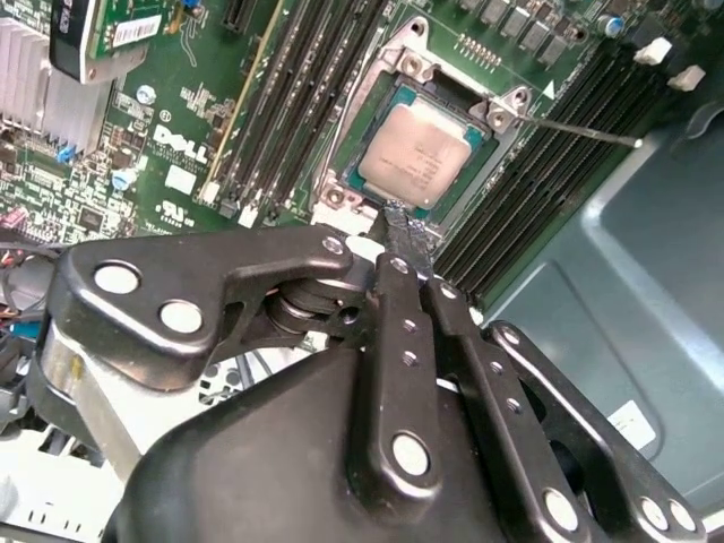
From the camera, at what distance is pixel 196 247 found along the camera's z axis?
8.5cm

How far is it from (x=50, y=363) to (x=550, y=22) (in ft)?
0.684

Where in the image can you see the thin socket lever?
[588, 135]

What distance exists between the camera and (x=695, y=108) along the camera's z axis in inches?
7.58

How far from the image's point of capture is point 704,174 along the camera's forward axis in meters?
0.180

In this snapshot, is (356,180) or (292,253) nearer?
(292,253)

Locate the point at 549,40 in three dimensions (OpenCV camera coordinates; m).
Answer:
(0.078, -0.094, 0.183)

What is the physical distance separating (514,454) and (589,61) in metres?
0.187

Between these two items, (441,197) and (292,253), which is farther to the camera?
(441,197)

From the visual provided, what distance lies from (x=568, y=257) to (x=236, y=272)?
0.190m

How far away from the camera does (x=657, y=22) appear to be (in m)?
0.184

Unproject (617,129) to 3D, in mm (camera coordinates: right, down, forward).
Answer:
(119, -65, 206)

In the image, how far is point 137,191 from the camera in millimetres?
229

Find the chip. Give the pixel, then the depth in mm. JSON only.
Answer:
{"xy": [420, 158], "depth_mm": 210}

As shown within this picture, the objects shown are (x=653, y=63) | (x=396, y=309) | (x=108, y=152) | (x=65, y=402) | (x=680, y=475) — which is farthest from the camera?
(x=108, y=152)

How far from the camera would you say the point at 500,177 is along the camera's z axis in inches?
8.76

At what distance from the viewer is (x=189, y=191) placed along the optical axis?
0.228 m

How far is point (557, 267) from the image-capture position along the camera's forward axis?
0.231 meters

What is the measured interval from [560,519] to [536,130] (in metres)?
0.186
